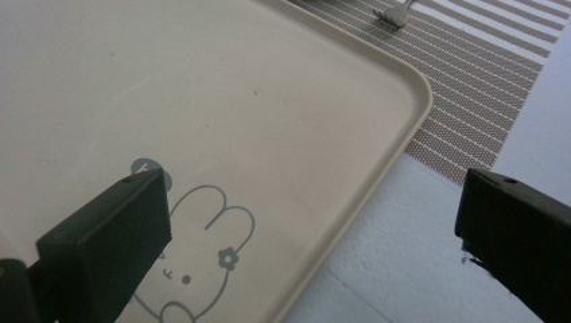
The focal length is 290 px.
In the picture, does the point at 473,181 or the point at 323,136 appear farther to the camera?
the point at 323,136

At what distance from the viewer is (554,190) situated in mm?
189

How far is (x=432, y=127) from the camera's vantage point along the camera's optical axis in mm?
210

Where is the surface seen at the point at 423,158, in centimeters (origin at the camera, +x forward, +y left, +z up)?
(19.7, -9.3, 0.2)

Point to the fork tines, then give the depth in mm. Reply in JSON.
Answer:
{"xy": [393, 15], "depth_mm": 270}

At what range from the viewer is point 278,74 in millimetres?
227

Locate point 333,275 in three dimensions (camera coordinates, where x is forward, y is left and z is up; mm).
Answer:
(160, -26, -62)

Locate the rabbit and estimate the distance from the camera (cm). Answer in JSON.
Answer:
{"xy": [204, 263], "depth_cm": 16.0}

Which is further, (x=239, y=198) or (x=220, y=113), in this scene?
(x=220, y=113)

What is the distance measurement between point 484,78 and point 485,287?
16.4 cm

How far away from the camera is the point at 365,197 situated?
0.556 feet

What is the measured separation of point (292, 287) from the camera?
154 millimetres

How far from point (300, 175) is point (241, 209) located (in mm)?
42

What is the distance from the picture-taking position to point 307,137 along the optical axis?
20.0cm

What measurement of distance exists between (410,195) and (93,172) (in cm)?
20.0

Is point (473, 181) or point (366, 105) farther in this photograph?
point (366, 105)

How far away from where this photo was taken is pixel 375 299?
6.08 inches

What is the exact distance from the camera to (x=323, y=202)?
7.01 inches

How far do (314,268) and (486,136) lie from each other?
0.522ft
